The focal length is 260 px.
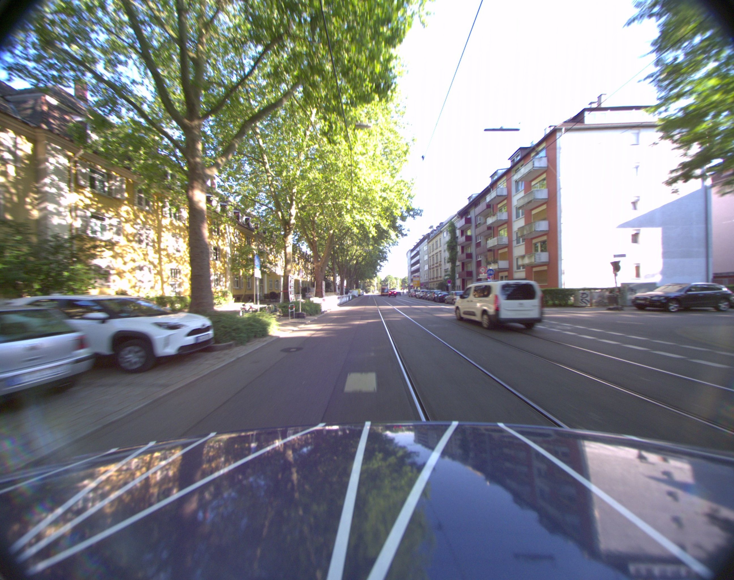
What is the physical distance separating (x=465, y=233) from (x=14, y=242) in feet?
152

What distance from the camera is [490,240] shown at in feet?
101

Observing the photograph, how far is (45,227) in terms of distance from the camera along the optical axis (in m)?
13.6

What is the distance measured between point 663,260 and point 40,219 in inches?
1666

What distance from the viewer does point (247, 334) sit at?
8256mm

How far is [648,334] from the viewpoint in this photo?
884cm

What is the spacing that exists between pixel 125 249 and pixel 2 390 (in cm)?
1992

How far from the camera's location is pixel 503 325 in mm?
8239

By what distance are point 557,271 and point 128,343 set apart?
26.5 metres

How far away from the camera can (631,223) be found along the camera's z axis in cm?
2123

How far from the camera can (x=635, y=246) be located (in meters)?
21.3

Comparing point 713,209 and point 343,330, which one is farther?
point 713,209

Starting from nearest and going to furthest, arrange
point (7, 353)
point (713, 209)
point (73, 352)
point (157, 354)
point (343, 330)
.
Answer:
1. point (7, 353)
2. point (73, 352)
3. point (157, 354)
4. point (343, 330)
5. point (713, 209)

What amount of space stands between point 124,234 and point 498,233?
35.6m

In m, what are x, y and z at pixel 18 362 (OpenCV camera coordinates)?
(-4.39, 0.88, 3.24)

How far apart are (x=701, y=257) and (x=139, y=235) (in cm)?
4441

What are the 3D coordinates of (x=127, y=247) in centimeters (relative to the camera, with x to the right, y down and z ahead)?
(-1693, -321, 1815)

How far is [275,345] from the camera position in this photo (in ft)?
28.2

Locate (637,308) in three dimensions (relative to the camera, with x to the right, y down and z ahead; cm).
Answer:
(1722, 100, 1654)

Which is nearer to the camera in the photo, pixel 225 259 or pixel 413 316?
pixel 413 316

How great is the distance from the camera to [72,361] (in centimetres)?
385

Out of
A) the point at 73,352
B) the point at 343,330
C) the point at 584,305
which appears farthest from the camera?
the point at 584,305

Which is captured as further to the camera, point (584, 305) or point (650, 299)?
point (584, 305)
